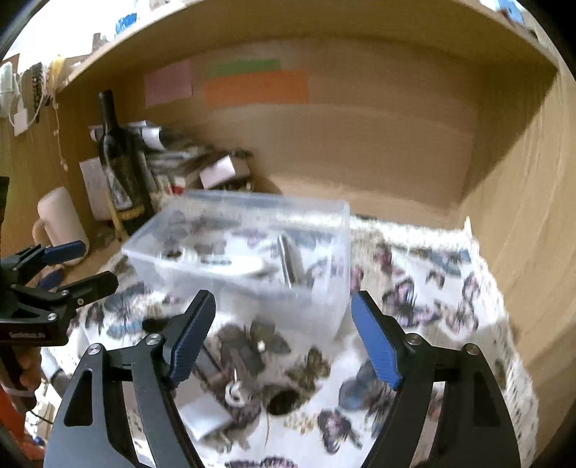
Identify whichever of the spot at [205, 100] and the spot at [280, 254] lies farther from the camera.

The spot at [205, 100] is further.

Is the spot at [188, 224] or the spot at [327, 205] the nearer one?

The nearer one is the spot at [327, 205].

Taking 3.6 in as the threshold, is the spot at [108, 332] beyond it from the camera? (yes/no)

yes

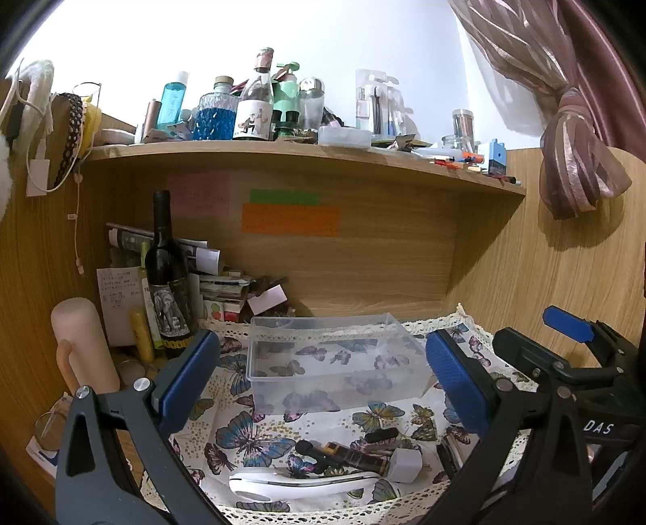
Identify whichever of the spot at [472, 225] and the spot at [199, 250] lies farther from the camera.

The spot at [472, 225] is further.

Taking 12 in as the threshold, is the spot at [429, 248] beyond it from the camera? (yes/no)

yes

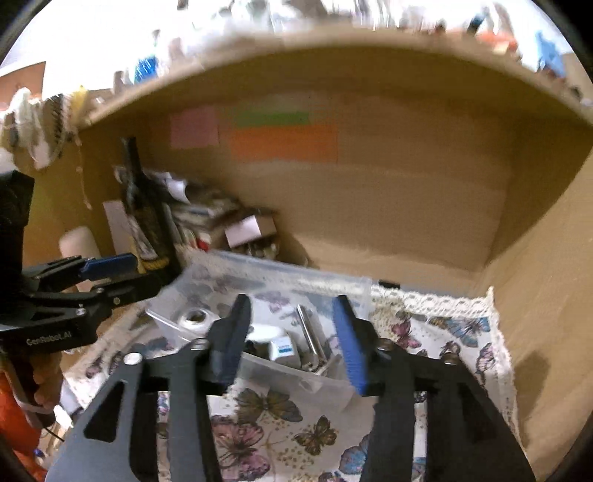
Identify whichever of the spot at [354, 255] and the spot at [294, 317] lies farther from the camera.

The spot at [354, 255] is further.

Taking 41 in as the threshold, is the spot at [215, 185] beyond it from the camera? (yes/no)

no

